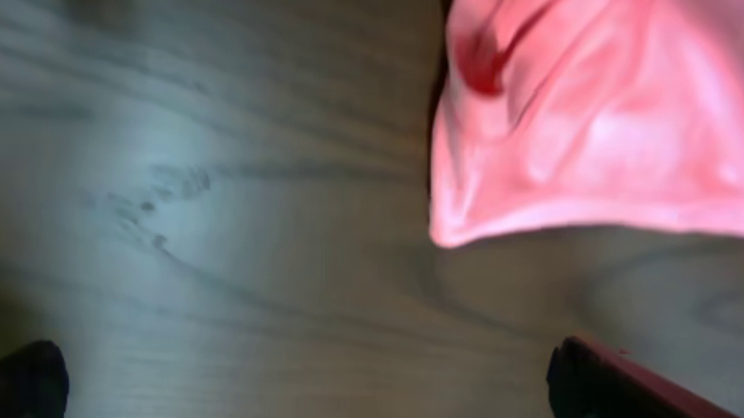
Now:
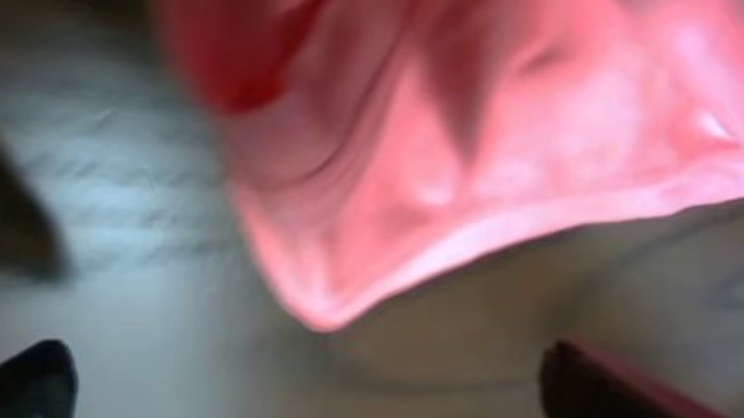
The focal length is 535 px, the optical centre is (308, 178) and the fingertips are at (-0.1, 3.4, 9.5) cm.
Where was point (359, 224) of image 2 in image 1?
[494, 178]
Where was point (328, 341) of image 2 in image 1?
[436, 256]
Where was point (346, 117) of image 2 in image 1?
[518, 113]
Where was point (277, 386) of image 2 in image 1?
[390, 279]
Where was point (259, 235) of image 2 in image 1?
[445, 165]
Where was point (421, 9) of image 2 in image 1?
[566, 59]
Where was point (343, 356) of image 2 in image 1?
[438, 271]
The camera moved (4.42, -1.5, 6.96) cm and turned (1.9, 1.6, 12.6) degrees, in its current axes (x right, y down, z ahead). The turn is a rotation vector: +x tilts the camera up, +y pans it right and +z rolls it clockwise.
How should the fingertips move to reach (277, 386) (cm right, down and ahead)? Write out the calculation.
Match in image 1: (390, 279)
Lens distortion: small
Without the rotation = (390, 279) rotated by (-1.9, -1.6, -12.6) degrees = (397, 278)
Parallax in x = 397 - 277 = 120 px
Pixels from centre = 397 - 308 = 89 px
Depth = (focal length * move right - pixels from centre * move ahead) / parallax = (535 * 4.42 - 89 * 6.96) / 120 = (2364.7 - 619.44) / 120 = 1745.26 / 120 = 14.5 cm
Right of the camera = (x - centre x) * depth / focal length = (277 - 308) * 14.5 / 535 = -0.8 cm
Down from the camera = (y - centre y) * depth / focal length = (386 - 178) * 14.5 / 535 = 5.6 cm
From the fingertips = (right, down, depth) - fingertips = (-0.8, 5.6, 14.5) - (-0.1, 3.4, 9.5) = (-0.7, 2.2, 5.0) cm
Between the fingers? no
